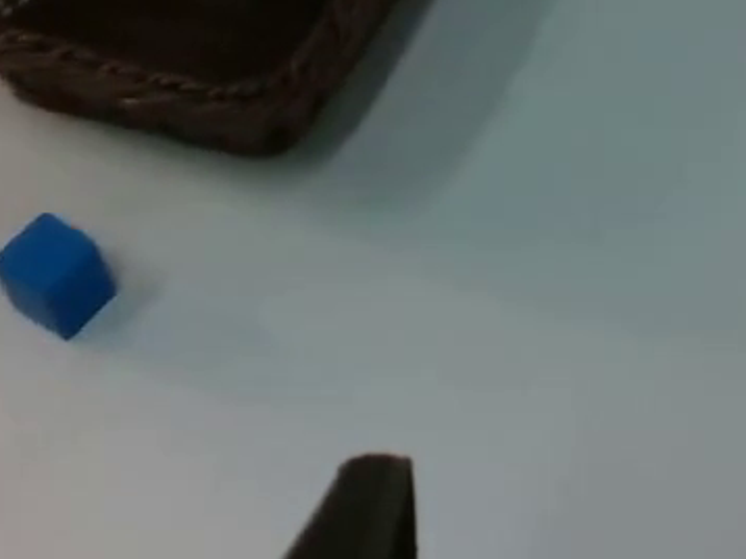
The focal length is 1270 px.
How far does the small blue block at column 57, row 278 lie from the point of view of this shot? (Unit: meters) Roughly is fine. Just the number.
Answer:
0.45
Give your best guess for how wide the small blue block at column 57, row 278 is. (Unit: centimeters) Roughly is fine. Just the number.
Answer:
4
